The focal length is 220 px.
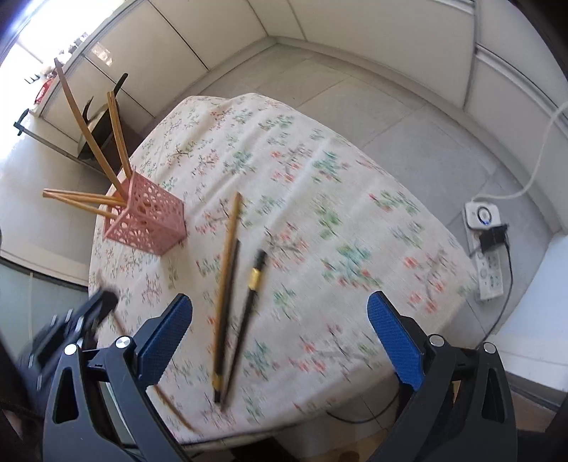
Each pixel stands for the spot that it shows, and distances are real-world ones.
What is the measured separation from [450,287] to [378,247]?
8.3 centimetres

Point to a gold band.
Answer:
[254, 284]

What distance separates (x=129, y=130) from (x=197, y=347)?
42.06 inches

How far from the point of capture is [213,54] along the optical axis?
2.833 feet

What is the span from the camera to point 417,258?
0.563ft

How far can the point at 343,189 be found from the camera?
0.725 feet

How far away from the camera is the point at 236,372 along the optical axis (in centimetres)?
20.1

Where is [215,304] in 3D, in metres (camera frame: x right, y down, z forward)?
(-0.076, 0.081, 0.239)

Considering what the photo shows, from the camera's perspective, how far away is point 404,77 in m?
0.475

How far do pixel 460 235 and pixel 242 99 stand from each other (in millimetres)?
547

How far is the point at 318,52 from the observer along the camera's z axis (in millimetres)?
770

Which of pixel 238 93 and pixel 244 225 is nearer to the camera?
pixel 244 225

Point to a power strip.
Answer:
(486, 256)

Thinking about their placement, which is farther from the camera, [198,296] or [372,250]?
[198,296]

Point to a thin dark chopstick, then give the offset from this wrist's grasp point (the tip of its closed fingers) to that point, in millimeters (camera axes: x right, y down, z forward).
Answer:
(225,309), offset (-63, 47, 102)

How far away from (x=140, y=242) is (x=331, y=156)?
27.4 cm

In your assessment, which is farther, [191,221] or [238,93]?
[238,93]

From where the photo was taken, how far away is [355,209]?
0.211 m

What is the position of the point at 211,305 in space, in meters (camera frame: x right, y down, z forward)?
(-0.082, 0.084, 0.241)

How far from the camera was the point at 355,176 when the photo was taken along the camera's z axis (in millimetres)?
220
